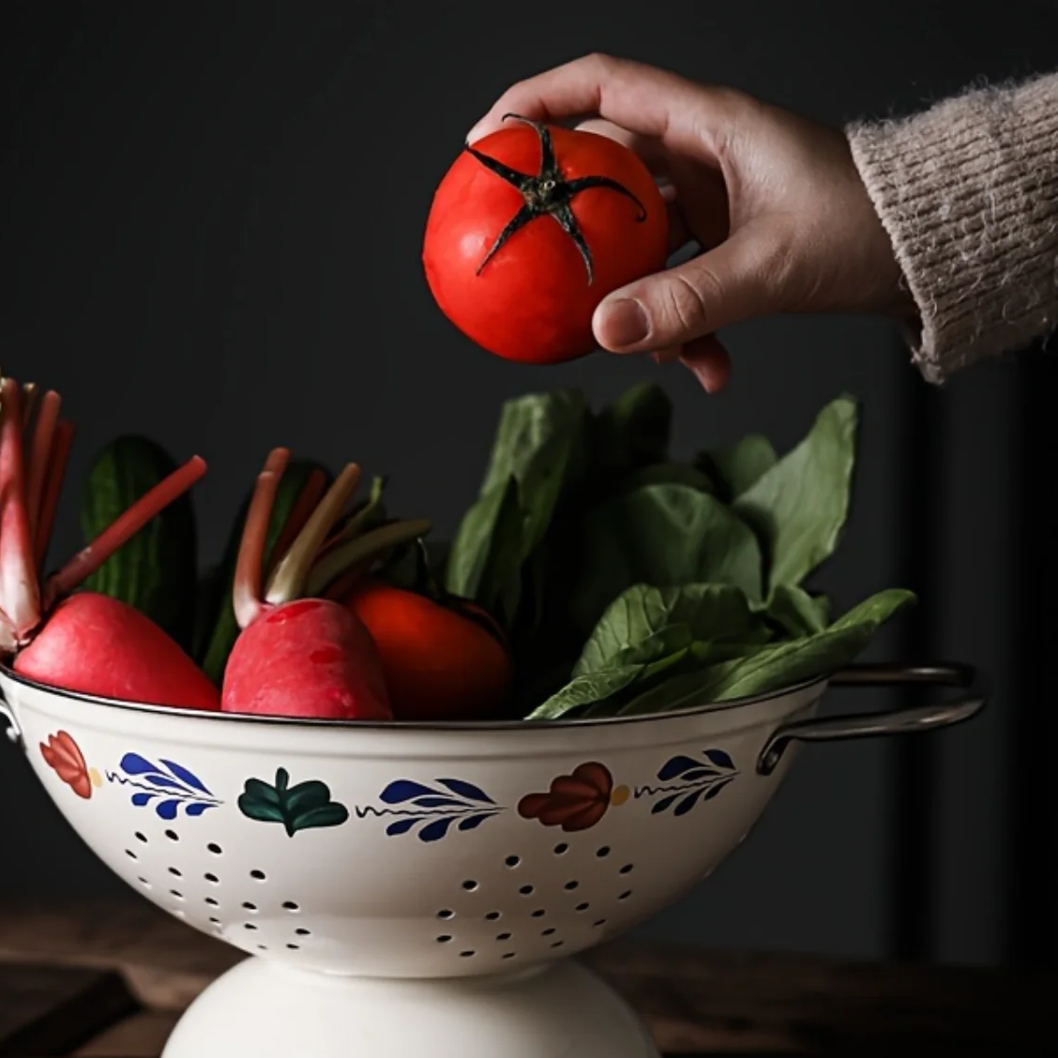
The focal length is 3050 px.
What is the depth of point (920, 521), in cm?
129.5
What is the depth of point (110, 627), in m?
0.89
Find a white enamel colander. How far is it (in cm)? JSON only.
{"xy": [407, 892], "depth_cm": 86.8}
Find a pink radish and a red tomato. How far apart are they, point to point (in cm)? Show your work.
Pink radish: pixel (295, 624), depth ≈ 87.1 cm
Red tomato: pixel (539, 236), depth ≈ 88.0 cm
Gap across the image ≈ 13.2 cm
Depth gap = 88.0 - 87.1 = 0.9 cm
Distance = √(gap across the image² + depth gap²) = √(13.2² + 0.9²) = 13.2 cm
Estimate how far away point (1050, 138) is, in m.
0.93
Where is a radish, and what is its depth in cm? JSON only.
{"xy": [20, 543], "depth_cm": 92.1}
